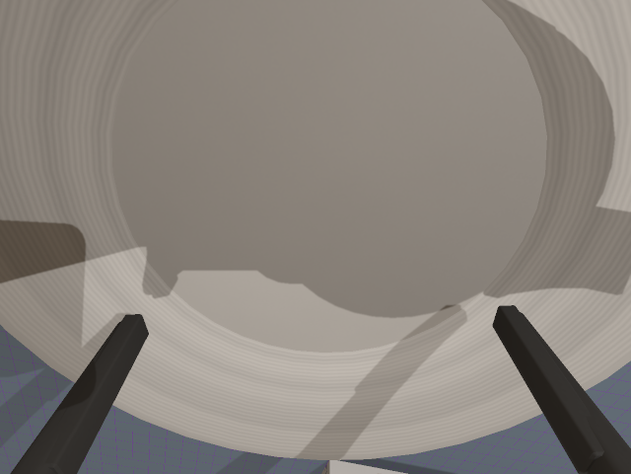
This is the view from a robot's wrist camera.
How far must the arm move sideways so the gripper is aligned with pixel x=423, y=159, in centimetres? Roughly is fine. The TCP must translate sideways to align with pixel x=423, y=159, by 3 centimetres right.
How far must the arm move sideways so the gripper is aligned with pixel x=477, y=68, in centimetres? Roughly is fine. The TCP must translate sideways to align with pixel x=477, y=68, by 4 centimetres right.
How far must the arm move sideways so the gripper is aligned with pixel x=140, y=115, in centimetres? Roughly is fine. The TCP must translate sideways to align with pixel x=140, y=115, by 5 centimetres left.
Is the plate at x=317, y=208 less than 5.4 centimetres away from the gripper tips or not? Yes
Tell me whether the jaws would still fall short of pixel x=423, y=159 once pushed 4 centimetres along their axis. No
